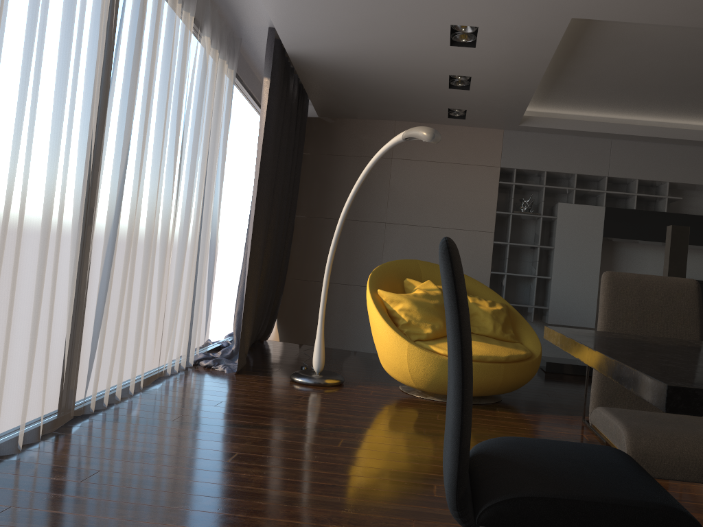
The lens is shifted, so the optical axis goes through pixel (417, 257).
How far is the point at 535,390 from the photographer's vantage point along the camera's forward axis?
16.7 feet

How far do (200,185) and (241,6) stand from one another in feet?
4.36

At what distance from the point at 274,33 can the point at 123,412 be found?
9.87ft

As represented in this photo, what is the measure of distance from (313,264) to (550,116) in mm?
2981

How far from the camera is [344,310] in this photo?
21.3 ft

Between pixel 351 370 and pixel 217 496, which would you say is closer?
pixel 217 496

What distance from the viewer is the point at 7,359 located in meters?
2.39

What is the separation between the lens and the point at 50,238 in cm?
258

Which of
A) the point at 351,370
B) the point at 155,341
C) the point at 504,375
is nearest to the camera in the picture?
the point at 155,341

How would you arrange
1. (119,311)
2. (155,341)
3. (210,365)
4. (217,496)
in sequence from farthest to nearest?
(210,365), (155,341), (119,311), (217,496)

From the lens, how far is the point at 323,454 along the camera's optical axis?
2.82 meters

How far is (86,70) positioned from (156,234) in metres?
1.22

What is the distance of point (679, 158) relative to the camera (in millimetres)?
6331

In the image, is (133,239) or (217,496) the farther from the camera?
(133,239)

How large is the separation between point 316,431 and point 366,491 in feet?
2.81

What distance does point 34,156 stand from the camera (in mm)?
2430

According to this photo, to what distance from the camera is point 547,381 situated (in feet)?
18.6

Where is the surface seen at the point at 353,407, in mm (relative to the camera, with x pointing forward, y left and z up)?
(3846, 409, -954)

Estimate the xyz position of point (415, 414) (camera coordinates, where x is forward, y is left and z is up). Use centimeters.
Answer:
(380, 2, -99)

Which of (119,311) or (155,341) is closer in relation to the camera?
(119,311)

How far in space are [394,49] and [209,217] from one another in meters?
1.90

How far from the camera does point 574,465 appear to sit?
1.35 m

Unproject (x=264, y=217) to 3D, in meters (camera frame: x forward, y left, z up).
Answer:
(4.91, 1.25, 0.32)
